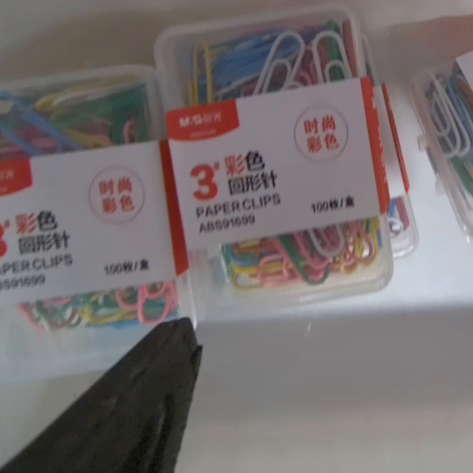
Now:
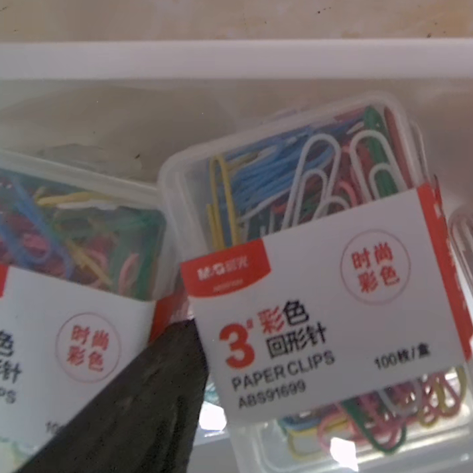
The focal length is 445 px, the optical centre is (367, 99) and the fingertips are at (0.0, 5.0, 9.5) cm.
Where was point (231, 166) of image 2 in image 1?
[213, 53]
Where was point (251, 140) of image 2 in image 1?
[232, 29]
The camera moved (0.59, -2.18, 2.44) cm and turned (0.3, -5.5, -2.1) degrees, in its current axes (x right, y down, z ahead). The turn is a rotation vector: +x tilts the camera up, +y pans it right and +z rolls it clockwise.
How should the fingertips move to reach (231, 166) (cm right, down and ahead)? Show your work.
Match in image 1: (213, 53)
Lens distortion: small
Corrected for the turn = (213, 53) rotated by (-0.3, 5.5, 2.1) degrees = (261, 52)
Shift in y = 52 - 166 = -114 px
Pixels from centre = 52 - 99 = -47 px
Depth = (focal length * move down - pixels from centre * move ahead) / shift = (445 * (-2.18) - (-47) * 2.44) / (-114) = (-970.1 - (-114.68)) / (-114) = -855.42 / (-114) = 7.5 cm
Right of the camera = (x - centre x) * depth / focal length = (231 - 367) * 7.5 / 445 = -2.3 cm
Down from the camera = (y - centre y) * depth / focal length = (166 - 99) * 7.5 / 445 = 1.1 cm
Offset = (right, down, depth) - fingertips = (-2.3, 1.1, 7.5) - (0.0, 5.0, 9.5) = (-2.3, -3.9, -2.0) cm
Would the fingertips close on that exact spot? no
